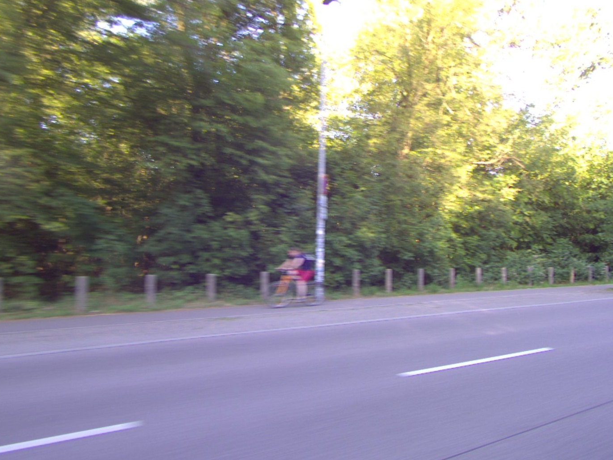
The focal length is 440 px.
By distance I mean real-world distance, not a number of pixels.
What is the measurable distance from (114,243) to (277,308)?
6552 mm

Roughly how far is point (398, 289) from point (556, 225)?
584 inches

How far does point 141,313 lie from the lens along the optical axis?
929cm

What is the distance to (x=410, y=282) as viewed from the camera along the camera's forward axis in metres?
15.8

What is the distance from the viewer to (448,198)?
16835 millimetres

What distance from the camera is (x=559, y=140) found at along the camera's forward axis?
23.2 meters

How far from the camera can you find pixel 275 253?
43.5ft

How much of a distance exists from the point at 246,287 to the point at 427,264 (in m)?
7.43

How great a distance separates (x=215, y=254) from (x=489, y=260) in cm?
1243

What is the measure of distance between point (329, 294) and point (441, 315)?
3.36 m

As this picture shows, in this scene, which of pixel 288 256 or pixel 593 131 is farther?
pixel 593 131

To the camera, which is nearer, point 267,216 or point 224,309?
point 224,309

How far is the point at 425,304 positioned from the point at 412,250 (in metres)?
5.62

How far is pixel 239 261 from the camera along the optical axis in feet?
45.3

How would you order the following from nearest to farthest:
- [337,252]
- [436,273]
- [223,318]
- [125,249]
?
[223,318] < [125,249] < [337,252] < [436,273]

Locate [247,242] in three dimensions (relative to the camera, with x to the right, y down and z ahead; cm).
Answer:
(-186, 39, 1381)

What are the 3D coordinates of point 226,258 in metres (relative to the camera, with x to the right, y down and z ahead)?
(-2.64, 0.89, 14.24)

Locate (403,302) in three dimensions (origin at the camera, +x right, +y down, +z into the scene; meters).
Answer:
(2.49, 1.81, 11.36)

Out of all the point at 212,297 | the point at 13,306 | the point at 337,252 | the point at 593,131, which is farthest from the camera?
the point at 593,131

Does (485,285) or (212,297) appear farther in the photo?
(485,285)

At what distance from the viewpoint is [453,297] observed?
42.7ft

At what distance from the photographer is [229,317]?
345 inches

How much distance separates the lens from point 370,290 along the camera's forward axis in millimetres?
14599
